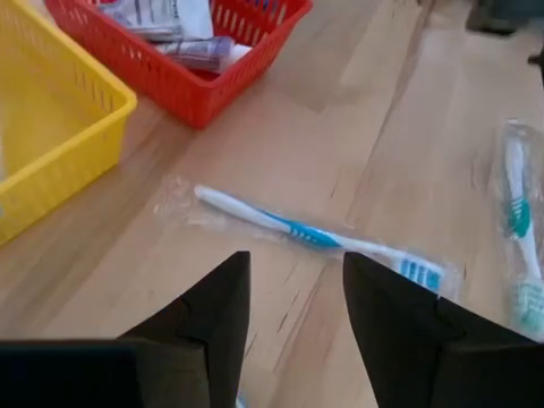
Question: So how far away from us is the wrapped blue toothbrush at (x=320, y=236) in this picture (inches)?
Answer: Approximately 9in.

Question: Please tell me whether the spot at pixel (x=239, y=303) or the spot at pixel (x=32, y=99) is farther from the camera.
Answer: Probably the spot at pixel (x=32, y=99).

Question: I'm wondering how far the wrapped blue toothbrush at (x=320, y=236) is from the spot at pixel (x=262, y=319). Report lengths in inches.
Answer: I get 2in.

